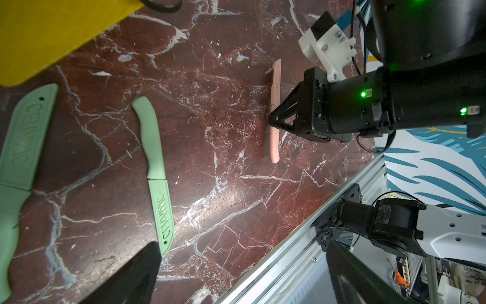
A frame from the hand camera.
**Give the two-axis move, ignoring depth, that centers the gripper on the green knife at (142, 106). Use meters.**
Move 0.107 m left and 0.046 m up.

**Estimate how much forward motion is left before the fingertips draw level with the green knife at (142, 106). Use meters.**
Approximately 0.122 m.

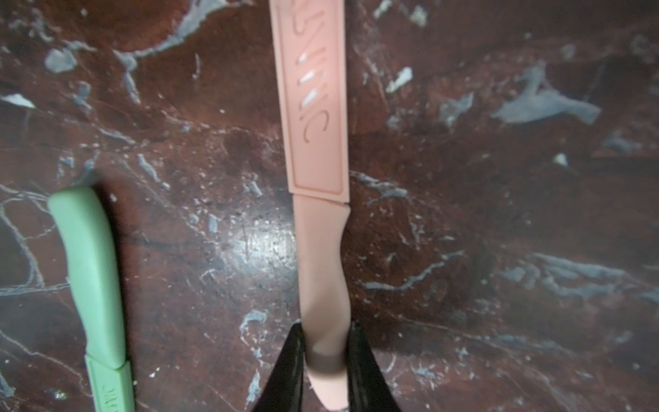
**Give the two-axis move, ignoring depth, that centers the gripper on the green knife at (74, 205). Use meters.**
Move 0.095 m left and 0.048 m up.

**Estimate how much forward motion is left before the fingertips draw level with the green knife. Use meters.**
Approximately 0.014 m.

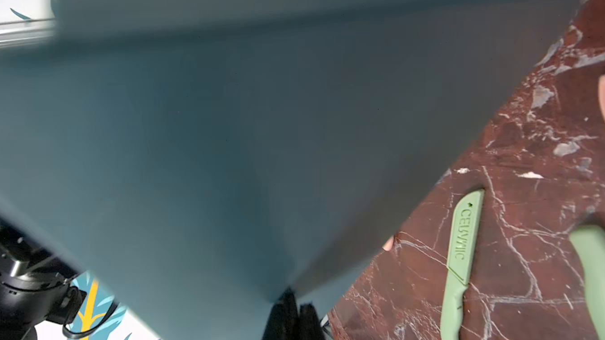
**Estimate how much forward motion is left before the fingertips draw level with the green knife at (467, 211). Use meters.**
Approximately 0.137 m.

